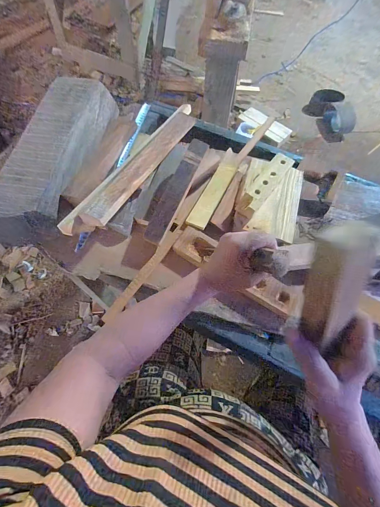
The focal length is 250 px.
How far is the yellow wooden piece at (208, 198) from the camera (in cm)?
56.7
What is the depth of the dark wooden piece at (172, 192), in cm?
51.8
